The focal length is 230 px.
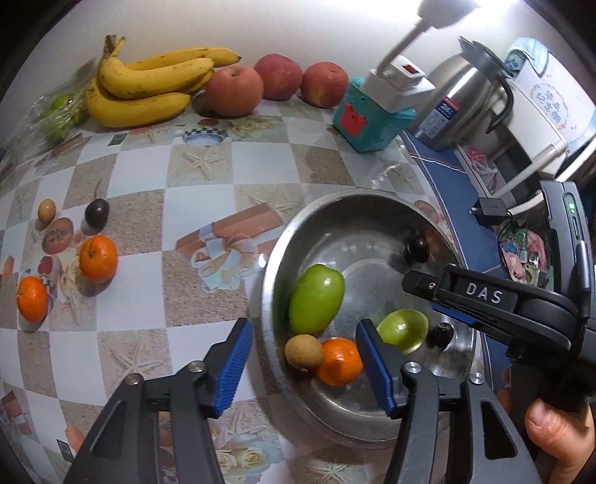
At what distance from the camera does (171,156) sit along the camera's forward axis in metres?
0.190

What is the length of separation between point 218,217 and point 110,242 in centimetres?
9.7

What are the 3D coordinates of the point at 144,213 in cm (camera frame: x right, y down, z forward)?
(-13.9, -4.3, 16.4)

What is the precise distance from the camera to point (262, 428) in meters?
0.138

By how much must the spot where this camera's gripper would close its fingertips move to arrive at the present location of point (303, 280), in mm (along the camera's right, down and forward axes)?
(1, -22, 33)

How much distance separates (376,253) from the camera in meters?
0.226

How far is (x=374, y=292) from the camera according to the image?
210 mm

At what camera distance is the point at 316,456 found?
0.457 feet

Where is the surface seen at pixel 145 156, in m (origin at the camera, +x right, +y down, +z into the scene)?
(-0.165, -0.111, 0.180)

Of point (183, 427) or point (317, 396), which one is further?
point (317, 396)

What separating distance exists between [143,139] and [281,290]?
0.231 m

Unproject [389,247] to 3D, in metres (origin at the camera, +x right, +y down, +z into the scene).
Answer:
(0.095, -0.016, 0.234)

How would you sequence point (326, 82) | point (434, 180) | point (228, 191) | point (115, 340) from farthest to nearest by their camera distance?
point (434, 180) > point (326, 82) > point (228, 191) > point (115, 340)

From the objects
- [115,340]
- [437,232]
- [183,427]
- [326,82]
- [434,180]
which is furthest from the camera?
[434,180]

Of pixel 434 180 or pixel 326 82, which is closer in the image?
pixel 326 82

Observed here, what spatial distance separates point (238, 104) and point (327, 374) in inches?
11.20

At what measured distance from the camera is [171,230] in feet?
0.554

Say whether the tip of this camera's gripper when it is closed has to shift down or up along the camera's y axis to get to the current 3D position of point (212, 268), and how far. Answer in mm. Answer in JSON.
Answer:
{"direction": "up", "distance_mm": 30}

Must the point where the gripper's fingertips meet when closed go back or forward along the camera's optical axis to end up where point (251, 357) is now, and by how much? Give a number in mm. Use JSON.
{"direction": "forward", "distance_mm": 27}

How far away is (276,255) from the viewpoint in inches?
6.18

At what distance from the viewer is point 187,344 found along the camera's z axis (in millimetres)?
146

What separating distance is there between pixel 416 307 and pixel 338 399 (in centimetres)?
12.7

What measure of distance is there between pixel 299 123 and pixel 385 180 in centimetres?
13.8

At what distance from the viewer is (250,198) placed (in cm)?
20.2

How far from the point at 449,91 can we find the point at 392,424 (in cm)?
52.1

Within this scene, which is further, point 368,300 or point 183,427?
point 368,300

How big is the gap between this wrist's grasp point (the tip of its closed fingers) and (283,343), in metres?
0.029
